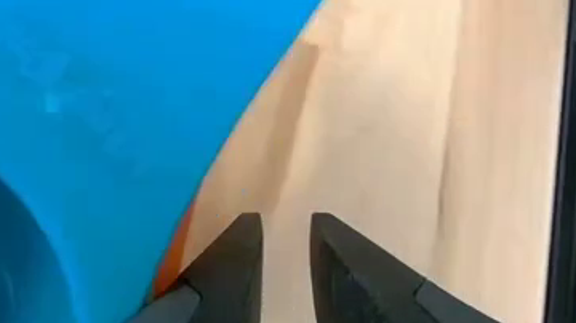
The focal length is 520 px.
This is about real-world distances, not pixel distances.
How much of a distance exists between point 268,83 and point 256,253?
2.89 inches

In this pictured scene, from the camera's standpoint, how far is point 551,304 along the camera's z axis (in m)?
0.191

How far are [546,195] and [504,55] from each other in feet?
0.172

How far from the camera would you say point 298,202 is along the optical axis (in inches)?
5.89

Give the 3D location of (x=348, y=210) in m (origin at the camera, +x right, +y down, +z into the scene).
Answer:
(0.017, 0.014, 0.157)

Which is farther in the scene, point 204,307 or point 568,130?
point 568,130

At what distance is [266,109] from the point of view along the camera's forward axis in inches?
5.80

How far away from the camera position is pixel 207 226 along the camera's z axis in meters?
0.138

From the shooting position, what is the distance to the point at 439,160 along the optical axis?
173 millimetres

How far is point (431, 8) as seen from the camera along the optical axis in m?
0.176

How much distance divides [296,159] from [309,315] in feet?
0.146

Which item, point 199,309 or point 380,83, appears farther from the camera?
point 380,83

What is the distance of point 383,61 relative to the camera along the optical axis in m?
0.166

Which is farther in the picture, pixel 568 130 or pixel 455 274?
pixel 568 130

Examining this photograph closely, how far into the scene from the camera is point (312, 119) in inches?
6.04

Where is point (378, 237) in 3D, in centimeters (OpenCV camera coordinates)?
(2.7, 2.3, 16.1)

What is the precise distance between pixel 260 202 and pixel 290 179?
0.037 ft

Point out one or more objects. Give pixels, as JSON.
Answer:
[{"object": "orange bottom cup", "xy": [175, 258]}]
